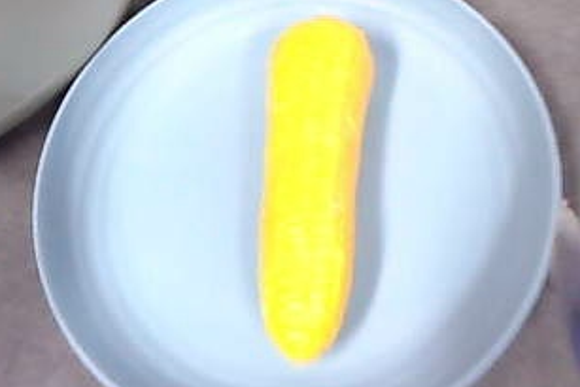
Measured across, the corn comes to three centimetres.
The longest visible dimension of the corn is thirteen centimetres.
